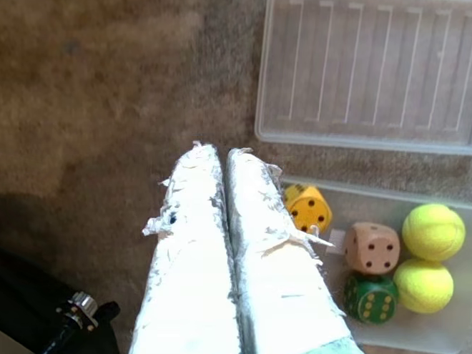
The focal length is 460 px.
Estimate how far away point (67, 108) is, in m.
0.55
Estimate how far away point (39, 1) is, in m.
0.52
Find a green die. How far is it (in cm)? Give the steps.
Position in the image: (370, 298)
Opposite edges: (344, 296), (397, 301)
Apparent size = sqrt((397 - 344)^2 + (301 - 296)^2) = 53 px
Real size ≈ 6.1 cm
Depth = focal length * real size / apparent size = 460 * 6.1 / 53 = 52.9 cm
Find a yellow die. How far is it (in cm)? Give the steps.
Position in the image: (308, 208)
Opposite edges: (296, 184), (320, 232)
Apparent size = sqrt((320 - 296)^2 + (232 - 184)^2) = 54 px
Real size ≈ 6.0 cm
Depth = focal length * real size / apparent size = 460 * 6.0 / 54 = 51.1 cm
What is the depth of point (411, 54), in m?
0.52
